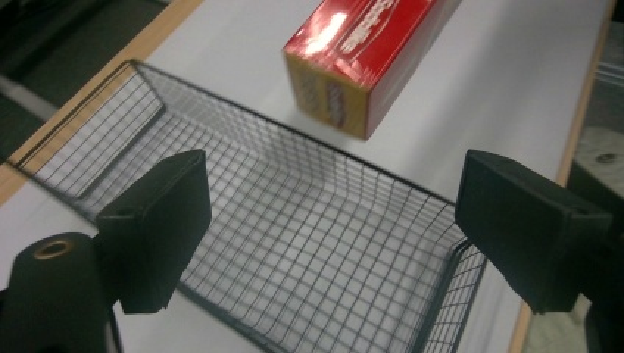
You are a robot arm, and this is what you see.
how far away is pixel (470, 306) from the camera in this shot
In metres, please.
around 0.205 m

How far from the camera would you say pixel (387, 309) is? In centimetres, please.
around 26.8 cm

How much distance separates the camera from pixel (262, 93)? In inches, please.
around 15.3 in

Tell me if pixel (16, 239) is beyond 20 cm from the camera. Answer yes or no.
yes

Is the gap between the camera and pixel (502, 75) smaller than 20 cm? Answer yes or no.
no

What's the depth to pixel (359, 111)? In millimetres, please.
around 167 mm

